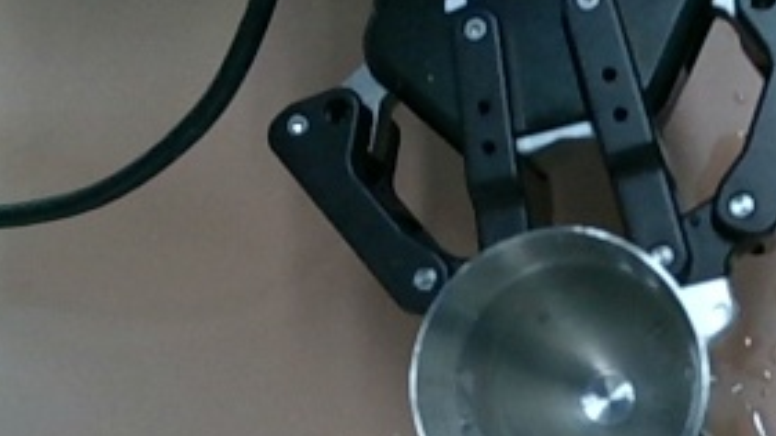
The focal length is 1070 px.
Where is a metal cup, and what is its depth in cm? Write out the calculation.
Position in the image: (561, 351)
Endpoints: (428, 312), (706, 405)
Size in the image = sqrt((706 - 428)^2 + (405 - 312)^2) = 293 px
Actual size: about 4.8 cm
Distance = focal length * actual size / size in the image = 1070 * 4.8 / 293 = 17.5 cm
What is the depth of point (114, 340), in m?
0.362
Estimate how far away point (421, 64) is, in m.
0.229
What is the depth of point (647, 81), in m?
0.217
